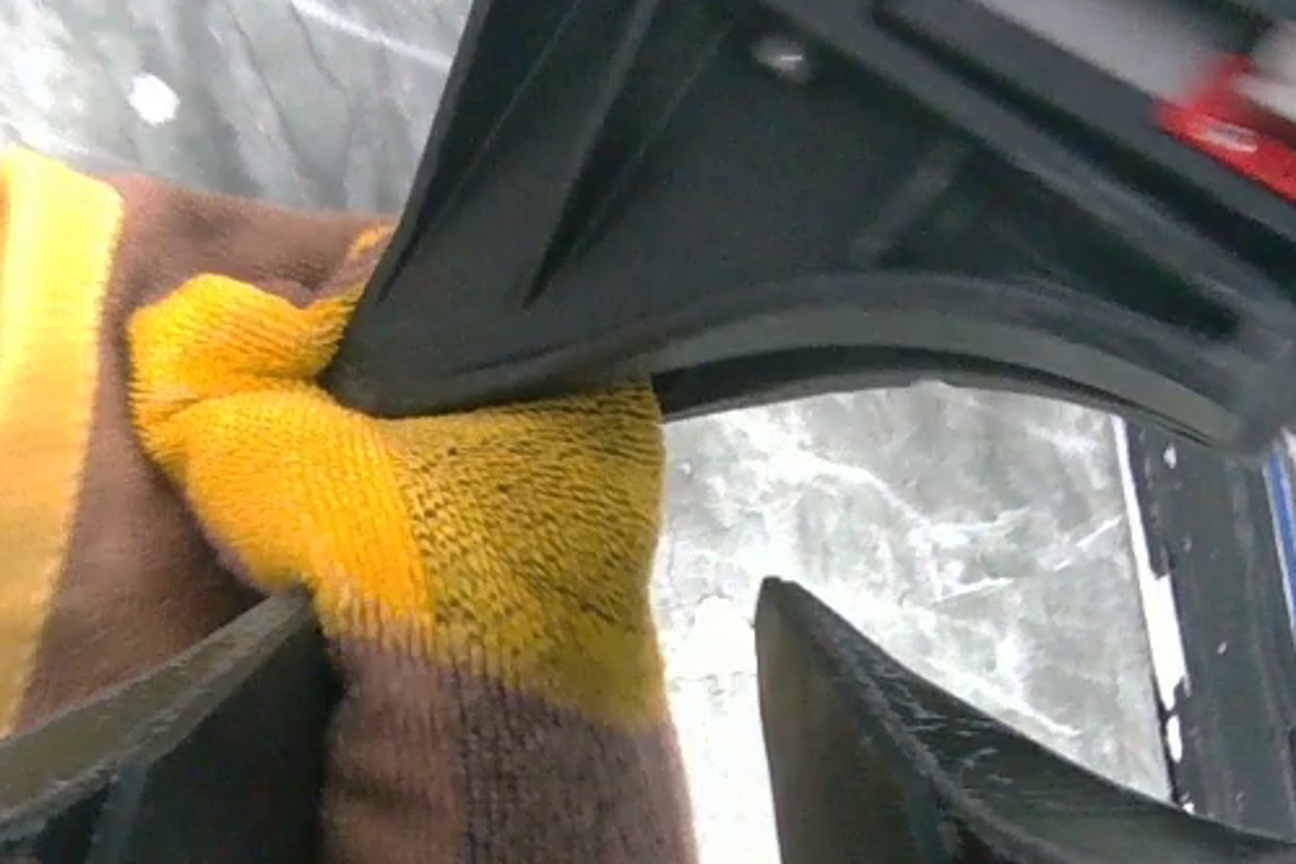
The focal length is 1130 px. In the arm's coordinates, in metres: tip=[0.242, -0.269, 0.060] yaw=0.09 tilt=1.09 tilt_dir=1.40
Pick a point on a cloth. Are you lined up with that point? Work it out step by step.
Cloth: at (178, 487)
Going straight down, the gripper lands at: (555, 607)
Error right in the image: about -0.046 m
Error up in the image: about 0.016 m
Image right, in the arm's axes = (cos(yaw), sin(yaw)) = (cos(0.09), sin(0.09)) = (0.996, 0.090)
Image up, in the arm's axes = (-sin(yaw), cos(yaw)) = (-0.090, 0.996)
Move = error right * image right + error up * image up = -0.046 * (0.996, 0.090) + 0.016 * (-0.090, 0.996) = (-0.047, 0.012) m
New position = tip + move = (0.242, -0.269) + (-0.047, 0.012) = (0.195, -0.257) m
Distance to move = sqrt((-0.047)^2 + 0.012^2) = 0.049 m
Lined up (within 0.02 m)? 0.049 >= 0.02, so no
